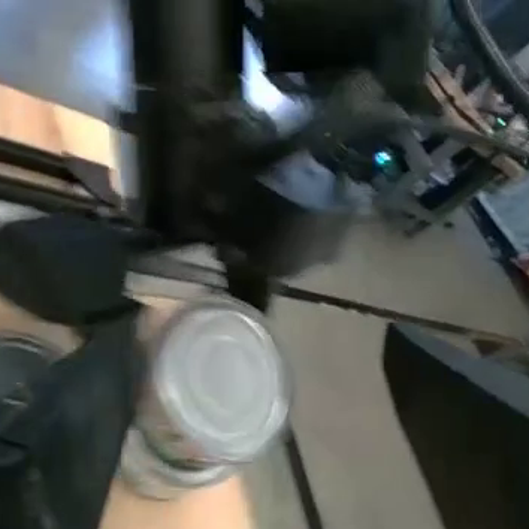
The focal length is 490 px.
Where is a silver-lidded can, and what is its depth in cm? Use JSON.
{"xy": [214, 408], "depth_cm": 25.4}
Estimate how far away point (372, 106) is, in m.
0.19
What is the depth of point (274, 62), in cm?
19.0
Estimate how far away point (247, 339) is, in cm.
27.9
